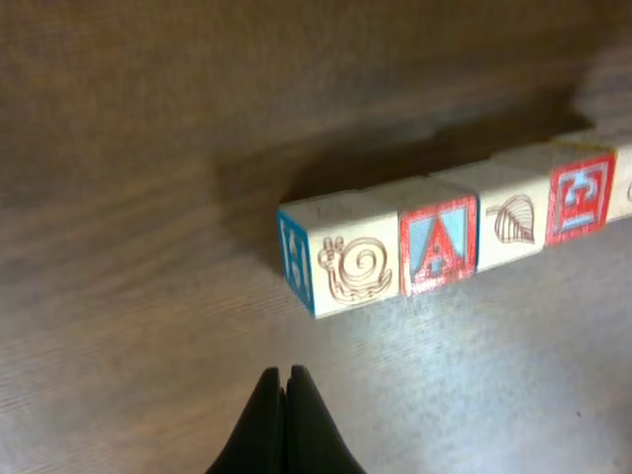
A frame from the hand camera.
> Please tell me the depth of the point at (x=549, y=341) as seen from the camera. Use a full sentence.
In camera coordinates, the point at (x=549, y=341) has a depth of 23.5 centimetres.
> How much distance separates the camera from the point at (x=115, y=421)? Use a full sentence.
Looking through the camera, the point at (x=115, y=421) is about 15.4 centimetres away.
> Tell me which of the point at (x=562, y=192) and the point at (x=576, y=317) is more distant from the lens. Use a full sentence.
Ranking the point at (x=562, y=192) and the point at (x=576, y=317) by depth, the farther comes out as the point at (x=576, y=317).
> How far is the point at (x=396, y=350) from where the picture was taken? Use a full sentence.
The point at (x=396, y=350) sits 19.5 centimetres from the camera.
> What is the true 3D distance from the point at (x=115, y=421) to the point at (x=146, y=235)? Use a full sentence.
A straight line from the point at (x=115, y=421) to the point at (x=146, y=235) would be 7.4 centimetres long.
